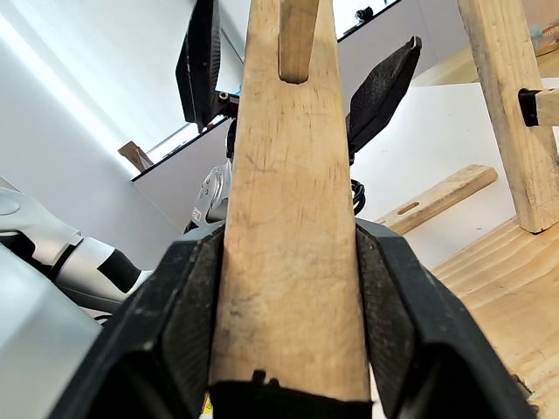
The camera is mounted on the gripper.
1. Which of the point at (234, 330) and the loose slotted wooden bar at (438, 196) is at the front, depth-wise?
The point at (234, 330).
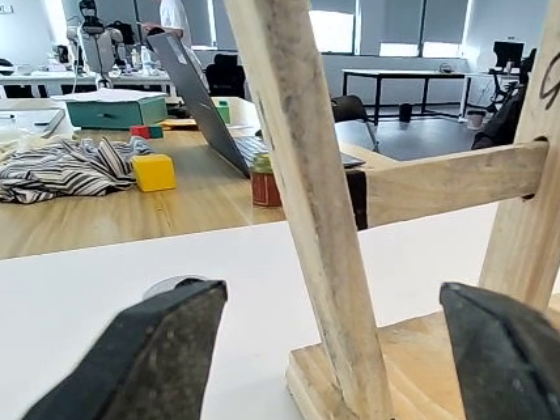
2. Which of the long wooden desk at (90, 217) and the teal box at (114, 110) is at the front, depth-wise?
The long wooden desk.
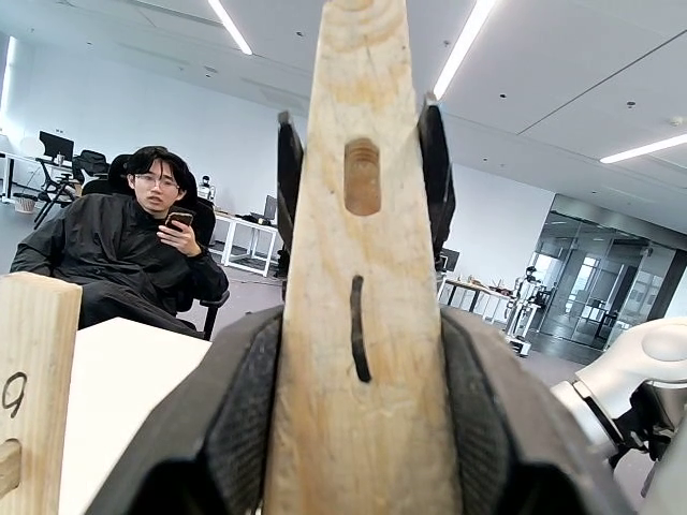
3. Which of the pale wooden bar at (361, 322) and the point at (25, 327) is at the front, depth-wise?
The pale wooden bar at (361, 322).
